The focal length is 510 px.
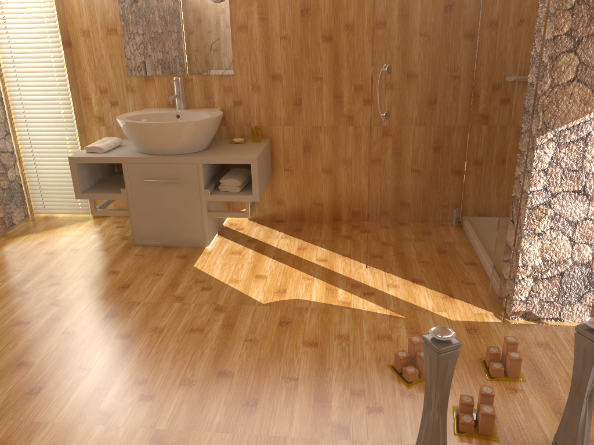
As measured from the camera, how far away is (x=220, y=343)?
2209mm

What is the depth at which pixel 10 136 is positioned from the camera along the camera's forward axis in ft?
11.5

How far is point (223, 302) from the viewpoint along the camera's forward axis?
8.32 feet

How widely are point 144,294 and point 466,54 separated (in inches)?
87.8

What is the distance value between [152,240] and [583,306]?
7.74 feet

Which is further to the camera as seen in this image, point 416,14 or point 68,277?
point 68,277

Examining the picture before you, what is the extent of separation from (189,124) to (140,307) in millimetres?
1063

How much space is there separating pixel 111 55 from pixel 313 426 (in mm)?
2658

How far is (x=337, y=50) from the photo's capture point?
3.14m

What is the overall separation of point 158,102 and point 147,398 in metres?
2.10

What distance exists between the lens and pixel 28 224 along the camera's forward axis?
11.9ft

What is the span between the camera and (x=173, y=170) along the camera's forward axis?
3.01 m

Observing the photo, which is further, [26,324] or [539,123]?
[26,324]

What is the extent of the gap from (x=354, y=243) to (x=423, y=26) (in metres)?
1.29

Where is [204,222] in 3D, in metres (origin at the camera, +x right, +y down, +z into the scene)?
(-0.56, 0.00, 3.11)

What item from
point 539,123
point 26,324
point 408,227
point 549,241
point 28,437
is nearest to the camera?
point 28,437

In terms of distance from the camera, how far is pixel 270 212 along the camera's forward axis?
3.57 metres

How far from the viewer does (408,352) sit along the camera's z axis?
2.03 meters

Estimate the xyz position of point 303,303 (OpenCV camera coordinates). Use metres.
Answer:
(0.03, 0.40, 2.51)

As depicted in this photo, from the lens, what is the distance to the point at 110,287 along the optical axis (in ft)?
8.91

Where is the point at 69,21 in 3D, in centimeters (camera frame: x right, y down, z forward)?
(-143, -127, 324)

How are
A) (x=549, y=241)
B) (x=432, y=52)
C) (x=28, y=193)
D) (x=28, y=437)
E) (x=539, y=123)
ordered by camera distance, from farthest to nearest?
(x=28, y=193)
(x=432, y=52)
(x=549, y=241)
(x=539, y=123)
(x=28, y=437)
